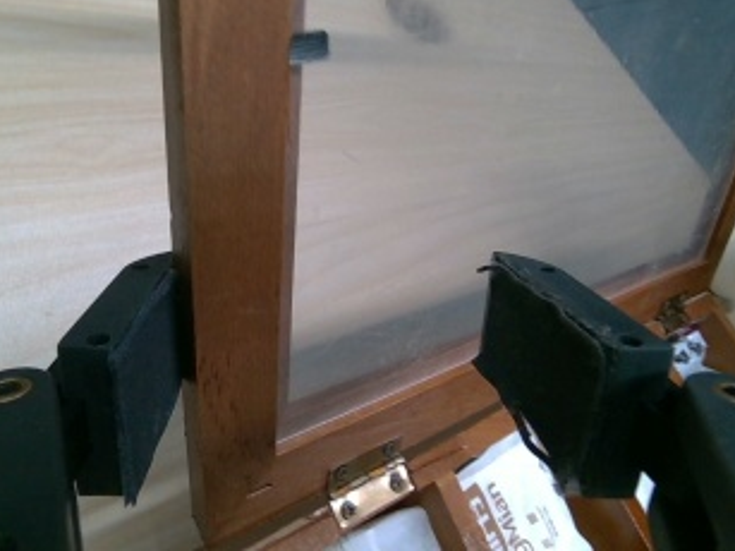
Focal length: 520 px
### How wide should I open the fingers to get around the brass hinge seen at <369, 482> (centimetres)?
1.4 centimetres.

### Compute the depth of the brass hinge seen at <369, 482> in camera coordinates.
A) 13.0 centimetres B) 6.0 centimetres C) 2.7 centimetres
A

